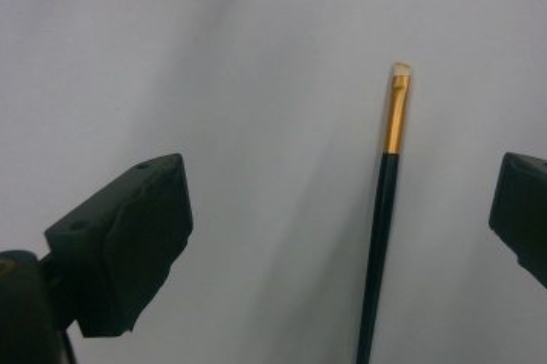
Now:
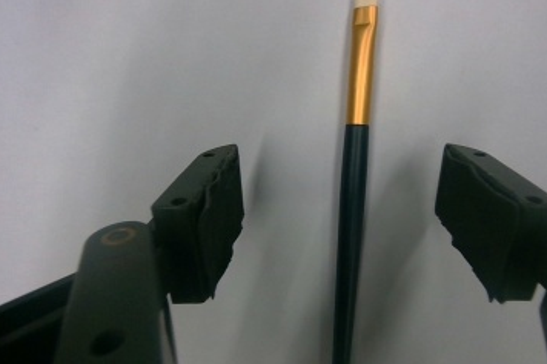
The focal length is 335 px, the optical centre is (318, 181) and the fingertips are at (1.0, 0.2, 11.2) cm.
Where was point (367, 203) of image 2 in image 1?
[394, 214]
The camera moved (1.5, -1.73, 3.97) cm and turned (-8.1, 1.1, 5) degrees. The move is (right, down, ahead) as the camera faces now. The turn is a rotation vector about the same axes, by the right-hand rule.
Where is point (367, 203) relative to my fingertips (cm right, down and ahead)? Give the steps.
Same point in image 1: (394, 214)
Lens distortion: small
Corrected for the turn = (394, 214) rotated by (8.1, -1.1, -5) degrees = (388, 160)
Shift in y = 160 - 203 = -43 px
Pixels from centre = 160 - 181 = -21 px
Depth = (focal length * move down - pixels from centre * move ahead) / shift = (335 * (-1.73) - (-21) * 3.97) / (-43) = (-579.55 - (-83.37)) / (-43) = -496.18 / (-43) = 11.5 cm
Right of the camera = (x - centre x) * depth / focal length = (367 - 318) * 11.5 / 335 = 1.7 cm
Down from the camera = (y - centre y) * depth / focal length = (203 - 181) * 11.5 / 335 = 0.8 cm
From the fingertips = (right, down, depth) - fingertips = (1.7, 0.8, 11.5) - (1.0, 0.2, 11.2) = (0.7, 0.6, 0.3) cm
Between the fingers? yes
